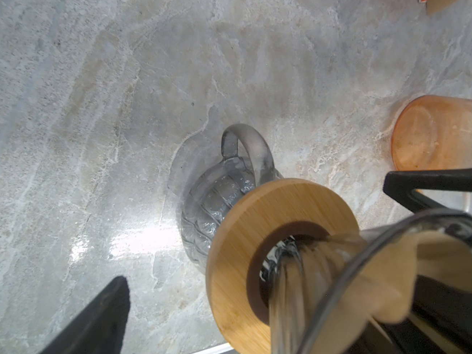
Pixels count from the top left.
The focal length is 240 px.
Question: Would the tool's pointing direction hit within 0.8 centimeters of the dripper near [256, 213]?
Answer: no

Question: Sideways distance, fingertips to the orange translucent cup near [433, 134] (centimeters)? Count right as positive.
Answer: 22.2

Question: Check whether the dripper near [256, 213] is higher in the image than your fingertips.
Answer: yes

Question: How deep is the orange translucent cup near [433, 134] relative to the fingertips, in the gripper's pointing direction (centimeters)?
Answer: 16.8

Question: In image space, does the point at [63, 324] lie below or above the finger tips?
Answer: below

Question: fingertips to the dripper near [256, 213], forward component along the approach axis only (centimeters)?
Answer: 3.9

